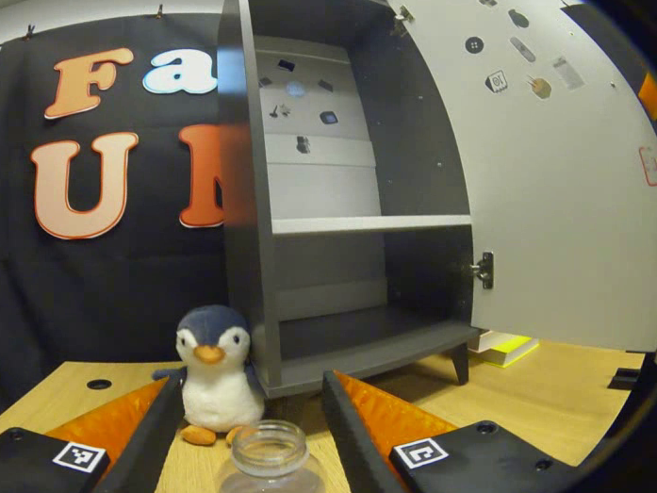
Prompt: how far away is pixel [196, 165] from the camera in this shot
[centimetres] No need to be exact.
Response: 65

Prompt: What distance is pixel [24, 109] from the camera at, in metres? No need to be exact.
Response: 0.45

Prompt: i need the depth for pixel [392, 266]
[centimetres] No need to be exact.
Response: 66

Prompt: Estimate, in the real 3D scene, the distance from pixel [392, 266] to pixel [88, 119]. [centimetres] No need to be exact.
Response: 88

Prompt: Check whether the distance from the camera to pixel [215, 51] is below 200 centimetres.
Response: yes

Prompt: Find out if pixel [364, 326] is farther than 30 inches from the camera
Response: no

